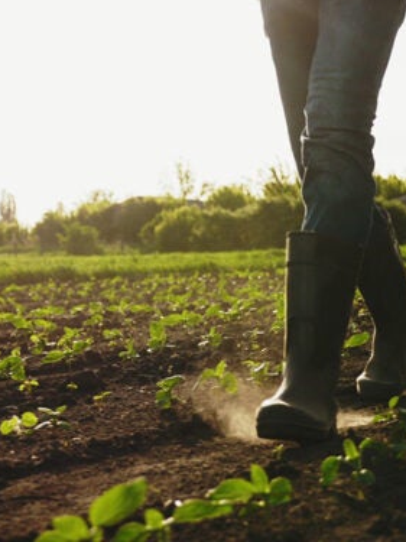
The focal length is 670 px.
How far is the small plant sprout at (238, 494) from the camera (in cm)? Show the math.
Opposite edges: (171, 515), (292, 488)
Actual size: about 19.8 cm
Size in the image = sqrt((292 - 171)^2 + (515 - 488)^2) = 124 px
Distance = focal length * actual size / size in the image = 670 * 19.8 / 124 = 107.0 cm
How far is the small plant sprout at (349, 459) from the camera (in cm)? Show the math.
Opposite edges: (318, 474), (374, 474)
Actual size: about 10.6 cm
Size in the image = 374 - 318 = 56 px
Distance = focal length * actual size / size in the image = 670 * 10.6 / 56 = 126.8 cm
